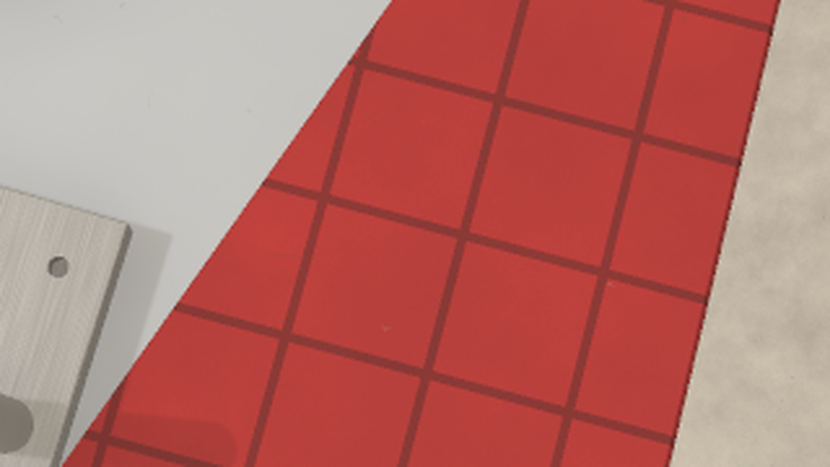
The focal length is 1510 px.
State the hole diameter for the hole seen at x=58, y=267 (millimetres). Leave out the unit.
6
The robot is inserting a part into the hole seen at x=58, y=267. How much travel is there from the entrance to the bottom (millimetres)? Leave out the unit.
6
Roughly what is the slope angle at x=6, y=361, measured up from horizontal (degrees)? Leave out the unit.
0
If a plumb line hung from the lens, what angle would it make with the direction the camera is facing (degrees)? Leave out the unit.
11
